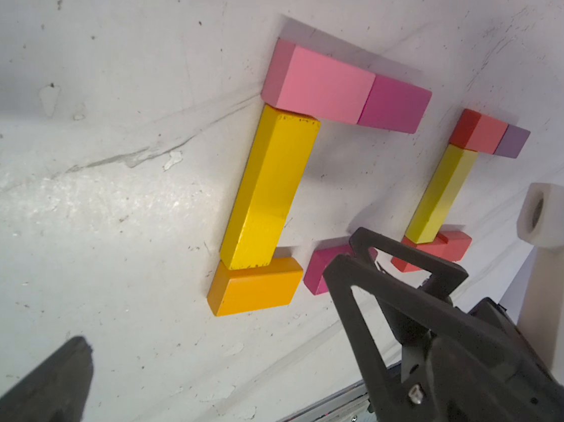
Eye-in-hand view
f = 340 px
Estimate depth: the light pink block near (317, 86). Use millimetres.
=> 169 mm
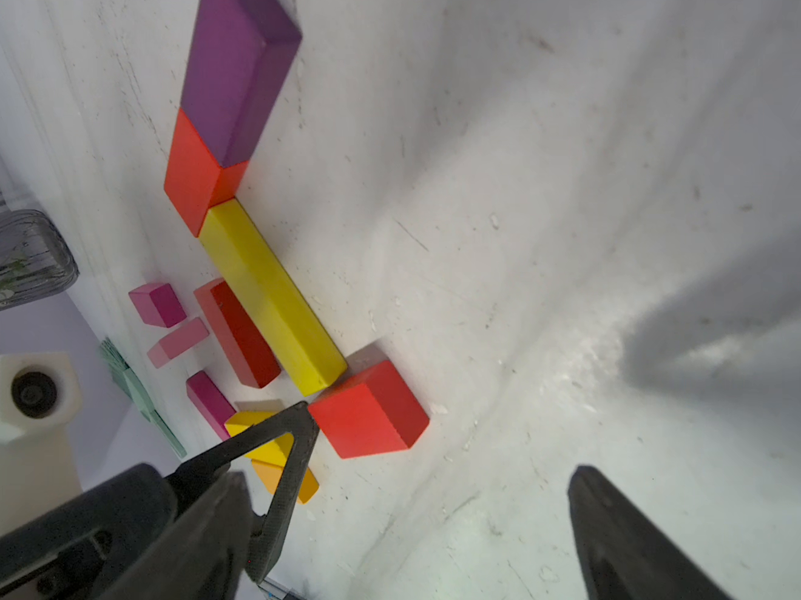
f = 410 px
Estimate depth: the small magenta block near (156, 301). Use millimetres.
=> 299 mm
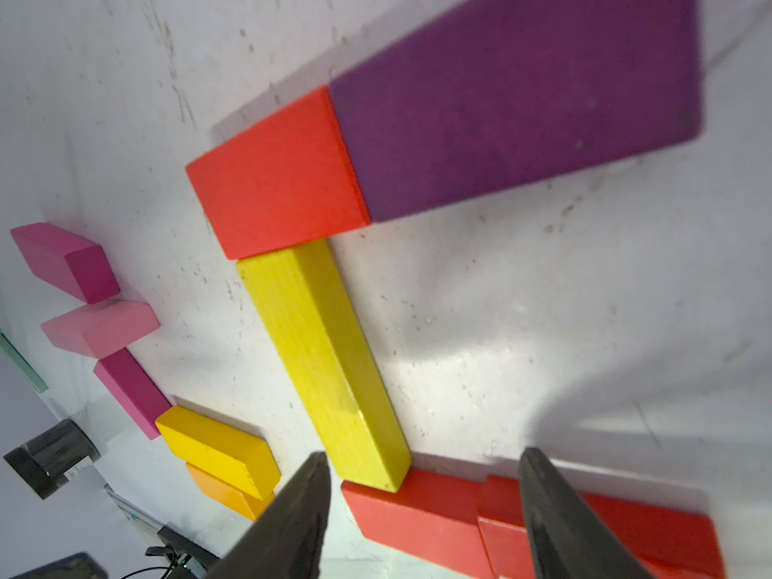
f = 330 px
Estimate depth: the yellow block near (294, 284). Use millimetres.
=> 95 mm
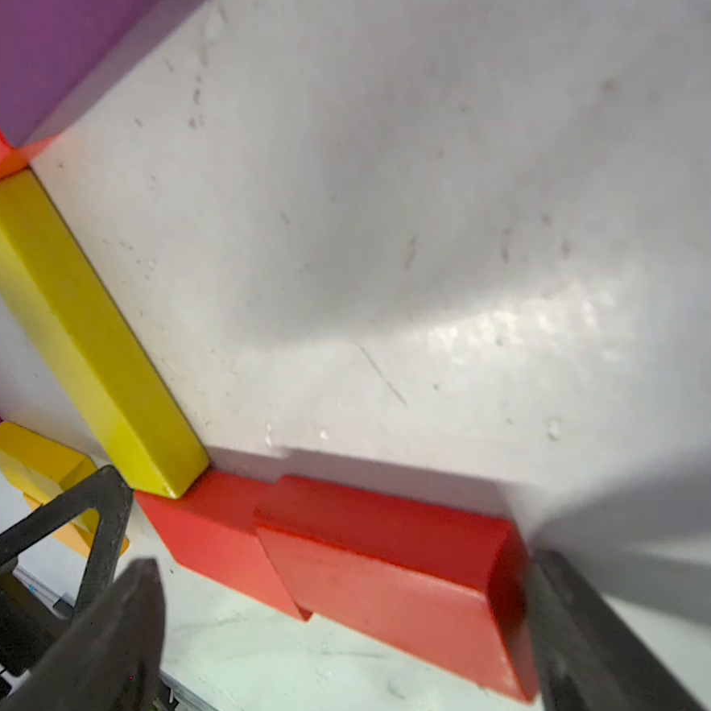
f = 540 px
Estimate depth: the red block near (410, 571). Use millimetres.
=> 99 mm
